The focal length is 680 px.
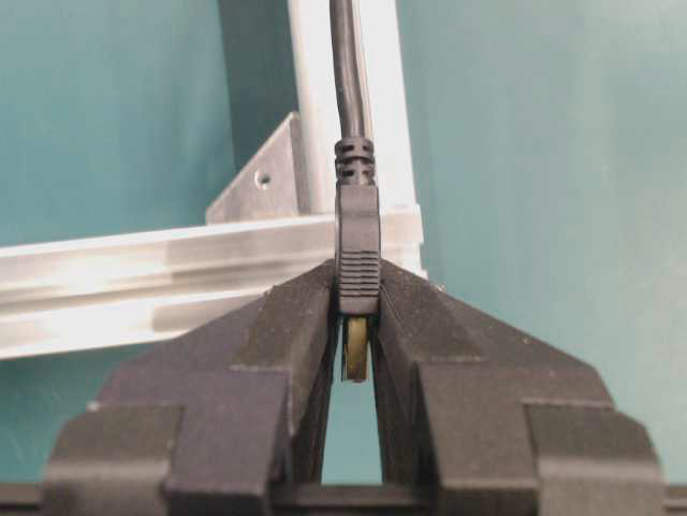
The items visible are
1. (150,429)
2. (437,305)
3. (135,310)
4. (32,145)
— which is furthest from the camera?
(32,145)

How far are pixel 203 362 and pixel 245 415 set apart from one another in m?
0.014

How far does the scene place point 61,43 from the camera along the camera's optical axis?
8.14 inches

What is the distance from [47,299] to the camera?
18.5cm

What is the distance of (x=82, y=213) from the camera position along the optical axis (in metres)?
0.210

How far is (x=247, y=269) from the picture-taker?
0.191 m

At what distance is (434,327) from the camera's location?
98 mm

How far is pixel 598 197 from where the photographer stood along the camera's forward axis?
0.713ft

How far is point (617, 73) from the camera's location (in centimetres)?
21.6

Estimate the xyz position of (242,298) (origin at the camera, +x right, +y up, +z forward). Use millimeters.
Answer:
(-25, -12, 188)

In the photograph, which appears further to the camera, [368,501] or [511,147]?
[511,147]

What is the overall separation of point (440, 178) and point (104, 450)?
0.539 feet

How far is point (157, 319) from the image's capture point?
0.186 metres

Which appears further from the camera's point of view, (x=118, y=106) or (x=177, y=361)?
(x=118, y=106)

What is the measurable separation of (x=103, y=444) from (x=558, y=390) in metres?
0.048

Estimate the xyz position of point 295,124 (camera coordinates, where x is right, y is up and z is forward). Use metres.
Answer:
(-0.010, 0.036, 0.191)

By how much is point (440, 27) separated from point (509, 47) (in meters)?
0.023
